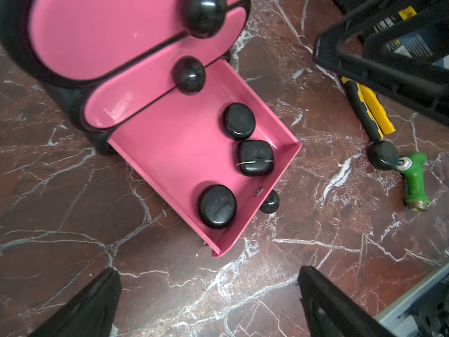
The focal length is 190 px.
How far would I have to move to get from the black knob at (x=188, y=75) to the bottom drawer at (x=173, y=151) in a straight line? I need it in cm. Just the number.
Answer:
9.9
Is it the black knob or the bottom drawer that's closer to the camera?
Answer:
black knob
Edge to edge, how wide is the black knob? I need it in cm. Just the number.
Answer:
2.8
